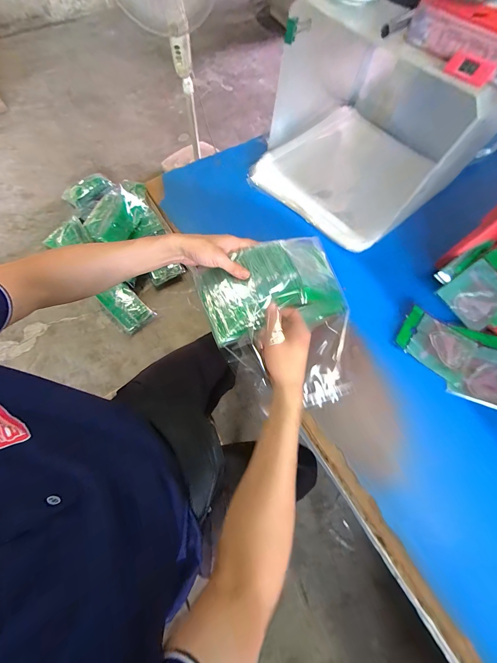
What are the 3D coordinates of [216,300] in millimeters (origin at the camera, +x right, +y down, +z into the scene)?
(-59, -59, 461)

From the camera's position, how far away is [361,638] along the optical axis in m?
0.96

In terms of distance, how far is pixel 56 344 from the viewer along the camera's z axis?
3.935 feet

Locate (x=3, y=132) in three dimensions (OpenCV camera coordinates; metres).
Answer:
(-1.711, -1.399, 1.662)

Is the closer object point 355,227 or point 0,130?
point 355,227

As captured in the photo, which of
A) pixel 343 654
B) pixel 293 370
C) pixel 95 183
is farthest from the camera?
pixel 95 183

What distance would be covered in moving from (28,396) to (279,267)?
1.283ft

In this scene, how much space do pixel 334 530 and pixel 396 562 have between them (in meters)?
0.76

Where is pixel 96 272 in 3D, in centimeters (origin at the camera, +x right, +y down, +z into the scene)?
(-24.4, -9.9, 40.6)

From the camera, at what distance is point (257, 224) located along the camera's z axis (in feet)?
2.04

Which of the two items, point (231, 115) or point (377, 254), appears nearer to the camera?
point (377, 254)

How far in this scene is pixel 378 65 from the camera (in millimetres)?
611

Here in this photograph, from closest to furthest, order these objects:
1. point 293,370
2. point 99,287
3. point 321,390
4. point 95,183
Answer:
point 293,370
point 99,287
point 321,390
point 95,183

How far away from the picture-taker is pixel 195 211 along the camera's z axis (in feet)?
2.11

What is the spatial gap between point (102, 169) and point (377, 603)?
95.70 inches

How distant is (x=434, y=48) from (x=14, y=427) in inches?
27.03

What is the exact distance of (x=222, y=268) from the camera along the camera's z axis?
452 millimetres

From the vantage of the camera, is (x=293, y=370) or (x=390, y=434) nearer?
(x=293, y=370)

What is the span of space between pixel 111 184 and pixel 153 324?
0.94 m

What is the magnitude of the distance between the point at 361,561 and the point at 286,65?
146.5 cm

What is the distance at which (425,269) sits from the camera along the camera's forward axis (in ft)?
1.82

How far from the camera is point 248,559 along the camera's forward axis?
1.007 feet

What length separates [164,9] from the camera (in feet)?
2.85
